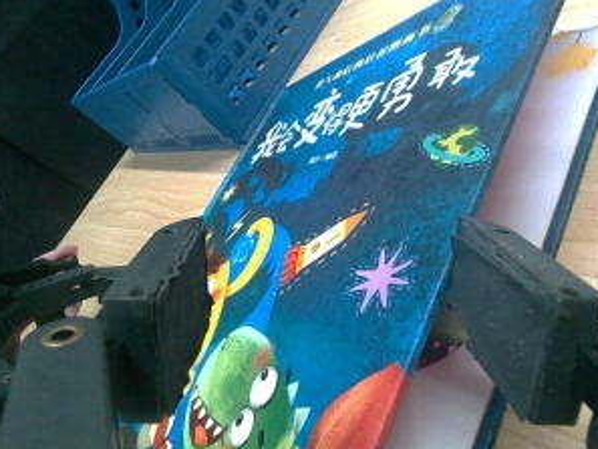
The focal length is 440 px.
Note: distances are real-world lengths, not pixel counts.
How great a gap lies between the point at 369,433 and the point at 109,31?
1.307 m

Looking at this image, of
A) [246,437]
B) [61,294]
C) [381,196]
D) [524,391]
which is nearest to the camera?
[524,391]

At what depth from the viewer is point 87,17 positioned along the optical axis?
1112 mm

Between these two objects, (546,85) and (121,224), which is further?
(121,224)

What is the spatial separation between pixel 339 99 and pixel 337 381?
176 mm

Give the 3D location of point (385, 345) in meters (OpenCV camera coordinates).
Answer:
(0.020, 0.028, 0.102)

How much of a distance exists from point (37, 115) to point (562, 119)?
1.199 m

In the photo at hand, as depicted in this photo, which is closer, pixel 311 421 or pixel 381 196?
pixel 311 421

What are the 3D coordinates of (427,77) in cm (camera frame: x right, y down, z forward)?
(5.7, -6.6, 19.6)

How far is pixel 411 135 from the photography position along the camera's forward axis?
0.177 metres

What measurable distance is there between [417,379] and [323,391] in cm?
3.4

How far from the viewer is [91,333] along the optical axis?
0.067 m

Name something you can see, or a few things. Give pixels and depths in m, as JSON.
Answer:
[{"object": "white page", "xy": [518, 184], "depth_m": 0.160}]

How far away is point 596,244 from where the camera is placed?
134 millimetres

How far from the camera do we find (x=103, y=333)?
69 millimetres

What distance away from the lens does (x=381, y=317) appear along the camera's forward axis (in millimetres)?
113

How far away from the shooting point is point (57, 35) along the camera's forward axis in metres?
1.076

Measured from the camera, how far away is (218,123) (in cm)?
32.2
